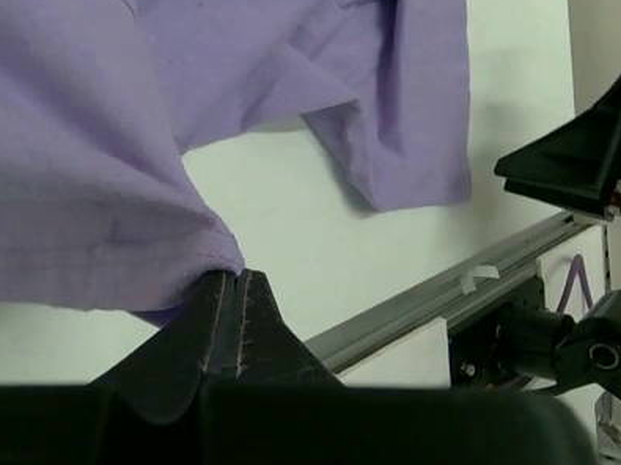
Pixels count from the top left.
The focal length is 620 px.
the spot at (335, 308) depth estimate - 44.4 cm
Distance (the spot at (510, 236), the spot at (301, 253)) - 31.3 cm
further back: the spot at (186, 84) or the spot at (351, 168) - the spot at (351, 168)
the spot at (307, 121) distance to camera - 40.7 cm
depth reading for the spot at (301, 253) - 41.3 cm
